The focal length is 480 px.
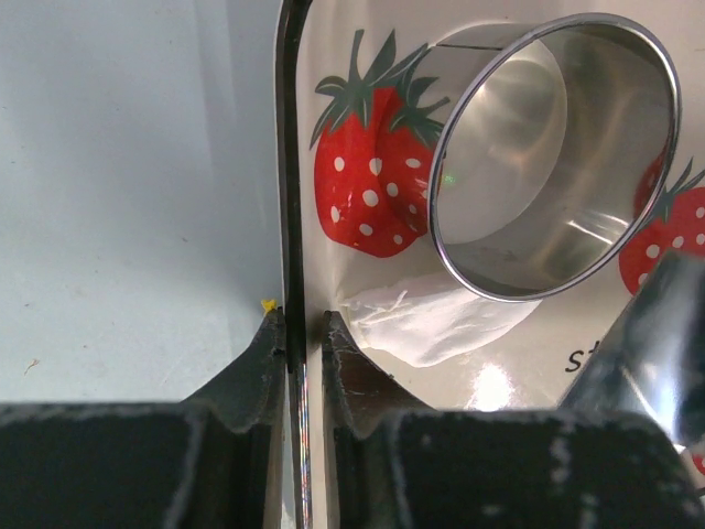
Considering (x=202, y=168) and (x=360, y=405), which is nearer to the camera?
(x=360, y=405)

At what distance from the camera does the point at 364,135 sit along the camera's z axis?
5.16 inches

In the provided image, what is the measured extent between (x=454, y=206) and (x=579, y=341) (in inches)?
3.63

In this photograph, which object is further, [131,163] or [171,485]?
[131,163]

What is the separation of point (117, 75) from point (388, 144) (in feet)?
0.236

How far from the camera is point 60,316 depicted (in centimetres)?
12.7

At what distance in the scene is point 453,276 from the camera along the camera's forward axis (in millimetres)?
151

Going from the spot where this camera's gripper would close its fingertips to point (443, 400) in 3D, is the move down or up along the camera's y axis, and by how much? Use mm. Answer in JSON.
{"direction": "down", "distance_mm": 34}

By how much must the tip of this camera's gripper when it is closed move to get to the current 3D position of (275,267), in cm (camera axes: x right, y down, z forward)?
(-1.0, -1.8, -0.3)

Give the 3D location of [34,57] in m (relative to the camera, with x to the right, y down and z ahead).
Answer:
(-0.072, -0.047, 0.101)

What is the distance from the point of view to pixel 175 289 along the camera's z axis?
5.37 inches

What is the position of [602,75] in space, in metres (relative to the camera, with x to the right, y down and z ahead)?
(0.074, -0.056, 0.146)

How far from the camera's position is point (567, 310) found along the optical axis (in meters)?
0.192

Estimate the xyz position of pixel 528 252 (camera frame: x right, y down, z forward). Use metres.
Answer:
(0.058, -0.004, 0.163)

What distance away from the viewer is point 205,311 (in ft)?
0.469

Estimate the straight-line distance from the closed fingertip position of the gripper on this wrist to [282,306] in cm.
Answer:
1.0

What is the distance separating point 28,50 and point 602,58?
15.2 centimetres

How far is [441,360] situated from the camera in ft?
0.587

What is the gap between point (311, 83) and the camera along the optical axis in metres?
0.120

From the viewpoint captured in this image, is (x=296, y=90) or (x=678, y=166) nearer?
(x=296, y=90)

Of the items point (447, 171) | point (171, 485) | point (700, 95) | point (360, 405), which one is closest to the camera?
point (171, 485)

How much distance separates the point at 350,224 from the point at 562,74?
0.253ft

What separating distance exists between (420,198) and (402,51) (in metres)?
0.041

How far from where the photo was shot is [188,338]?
14.5cm

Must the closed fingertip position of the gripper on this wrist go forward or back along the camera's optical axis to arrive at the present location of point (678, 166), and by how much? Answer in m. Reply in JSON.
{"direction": "forward", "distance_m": 0.030}

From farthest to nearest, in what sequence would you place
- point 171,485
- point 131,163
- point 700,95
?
point 700,95, point 131,163, point 171,485

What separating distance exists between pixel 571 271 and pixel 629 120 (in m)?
0.050
